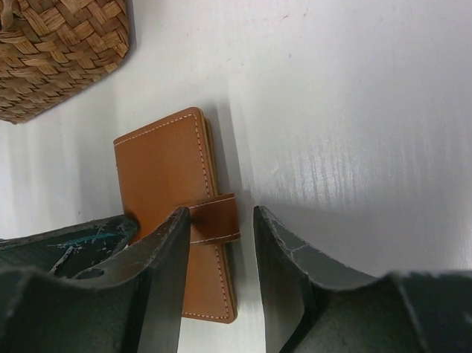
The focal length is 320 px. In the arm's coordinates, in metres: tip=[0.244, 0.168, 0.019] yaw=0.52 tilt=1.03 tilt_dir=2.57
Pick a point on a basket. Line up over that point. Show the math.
Basket: at (8, 53)
Spot straight below the gripper: (225, 211)
Offset right in the image ≈ -0.104 m
Offset up in the image ≈ 0.082 m
Image right, in the arm's axes = (cos(yaw), sin(yaw)) = (cos(0.52), sin(0.52)) = (0.868, 0.497)
Image up, in the arm's axes = (-sin(yaw), cos(yaw)) = (-0.497, 0.868)
Move = offset right · image right + offset up · image up = -0.104 · (0.868, 0.497) + 0.082 · (-0.497, 0.868) = (-0.131, 0.019) m
New position = tip + move = (0.244, 0.168) + (-0.131, 0.019) = (0.113, 0.187) m
Length of the move = √((-0.131)² + 0.019²) = 0.132 m
Lined up before moving (within 0.02 m)? 0.132 ≥ 0.02, so no
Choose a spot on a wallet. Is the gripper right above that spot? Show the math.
Wallet: at (164, 154)
Spot straight below the gripper: (225, 211)
Offset right in the image ≈ -0.040 m
Offset up in the image ≈ 0.027 m
Image right, in the arm's axes = (cos(yaw), sin(yaw)) = (cos(0.52), sin(0.52)) = (0.868, 0.497)
Image up, in the arm's axes = (-sin(yaw), cos(yaw)) = (-0.497, 0.868)
Move = offset right · image right + offset up · image up = -0.040 · (0.868, 0.497) + 0.027 · (-0.497, 0.868) = (-0.048, 0.004) m
New position = tip + move = (0.244, 0.168) + (-0.048, 0.004) = (0.196, 0.172) m
Length of the move = √((-0.048)² + 0.004²) = 0.048 m
Lined up (within 0.02 m)? 0.048 ≥ 0.02, so no
